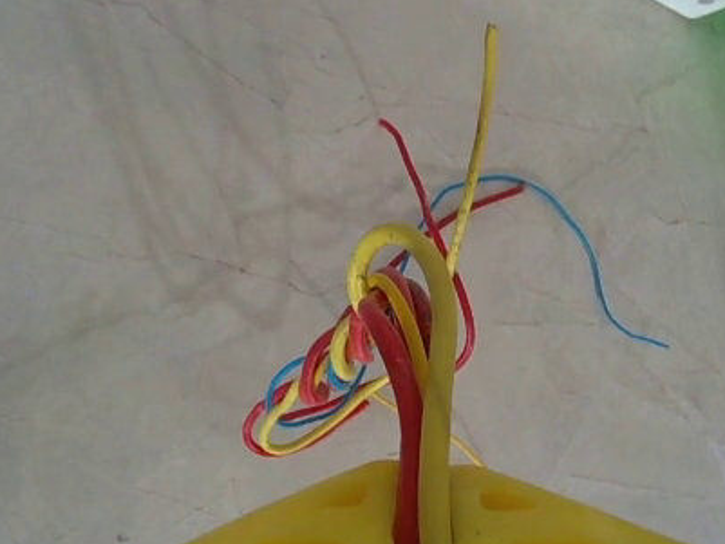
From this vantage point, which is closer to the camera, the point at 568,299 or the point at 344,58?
the point at 344,58

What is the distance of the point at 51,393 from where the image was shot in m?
0.240

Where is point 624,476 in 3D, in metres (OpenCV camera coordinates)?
(0.131, 0.102, 0.350)

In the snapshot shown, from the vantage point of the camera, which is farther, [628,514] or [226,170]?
[628,514]

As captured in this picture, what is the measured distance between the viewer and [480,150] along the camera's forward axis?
31.7cm

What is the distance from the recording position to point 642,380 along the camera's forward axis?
1.182ft

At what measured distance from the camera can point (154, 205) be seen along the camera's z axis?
0.257 meters

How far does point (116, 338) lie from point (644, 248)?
26.3 cm

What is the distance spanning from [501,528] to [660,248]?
0.337 metres

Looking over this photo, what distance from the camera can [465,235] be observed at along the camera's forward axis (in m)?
0.316

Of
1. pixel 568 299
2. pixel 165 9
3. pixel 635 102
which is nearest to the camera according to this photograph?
pixel 165 9

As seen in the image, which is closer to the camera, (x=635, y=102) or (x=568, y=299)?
(x=568, y=299)

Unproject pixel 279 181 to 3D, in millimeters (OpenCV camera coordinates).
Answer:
(-32, -35, 278)

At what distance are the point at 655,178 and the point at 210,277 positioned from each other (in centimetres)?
24.7

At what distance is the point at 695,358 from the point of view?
37.9 centimetres

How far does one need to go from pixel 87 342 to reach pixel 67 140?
2.70 inches

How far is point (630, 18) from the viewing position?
0.375 m

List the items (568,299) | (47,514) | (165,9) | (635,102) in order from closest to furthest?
1. (47,514)
2. (165,9)
3. (568,299)
4. (635,102)

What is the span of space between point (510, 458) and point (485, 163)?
0.134m

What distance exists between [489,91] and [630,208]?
0.106 m

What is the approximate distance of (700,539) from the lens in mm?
372

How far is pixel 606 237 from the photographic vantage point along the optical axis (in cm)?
35.5

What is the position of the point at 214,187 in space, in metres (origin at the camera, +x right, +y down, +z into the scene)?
(-0.054, -0.032, 0.267)
